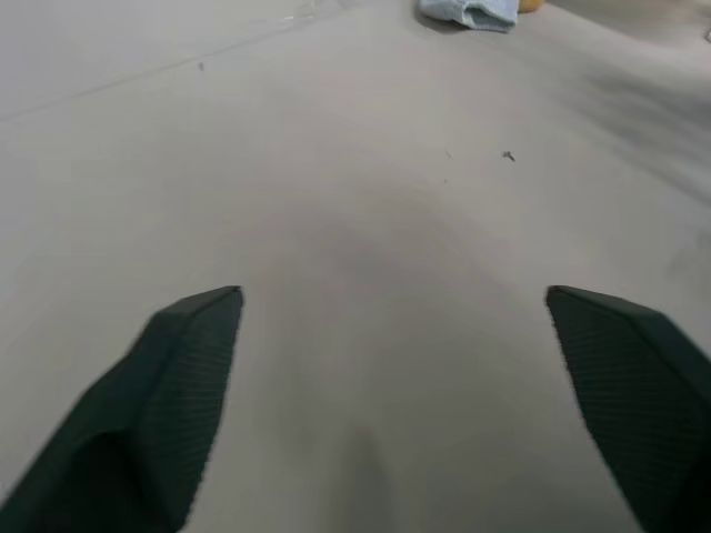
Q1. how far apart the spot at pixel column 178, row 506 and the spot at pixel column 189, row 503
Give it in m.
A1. roughly 0.004m

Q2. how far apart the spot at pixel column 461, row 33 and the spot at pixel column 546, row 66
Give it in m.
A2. roughly 0.074m

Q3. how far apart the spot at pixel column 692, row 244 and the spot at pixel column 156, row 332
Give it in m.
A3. roughly 0.256m

